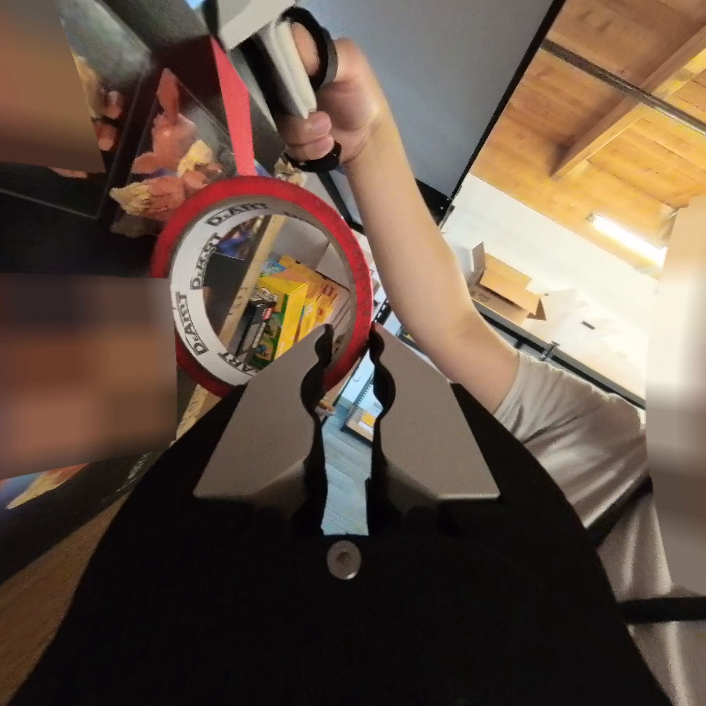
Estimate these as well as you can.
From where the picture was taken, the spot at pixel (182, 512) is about 61 mm away.
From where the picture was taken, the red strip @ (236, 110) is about 125 mm away.
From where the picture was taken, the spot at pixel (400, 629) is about 43 mm away.
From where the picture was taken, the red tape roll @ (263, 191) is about 111 mm away.
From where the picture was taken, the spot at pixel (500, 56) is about 409 mm away.
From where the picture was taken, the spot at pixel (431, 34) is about 437 mm away.
